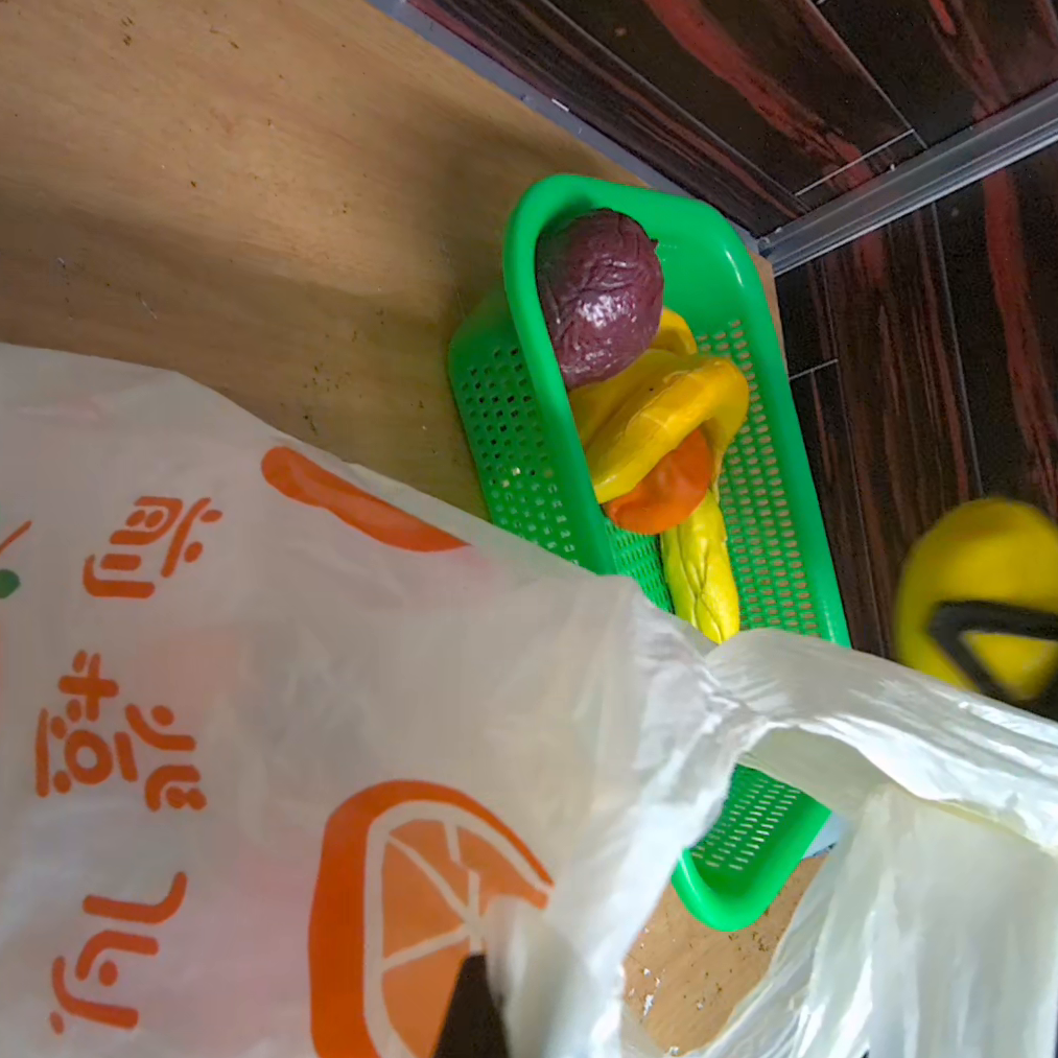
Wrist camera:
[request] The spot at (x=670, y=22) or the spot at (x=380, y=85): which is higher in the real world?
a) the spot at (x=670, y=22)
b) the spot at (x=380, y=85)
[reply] a
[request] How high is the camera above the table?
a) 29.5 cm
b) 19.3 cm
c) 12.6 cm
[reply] a
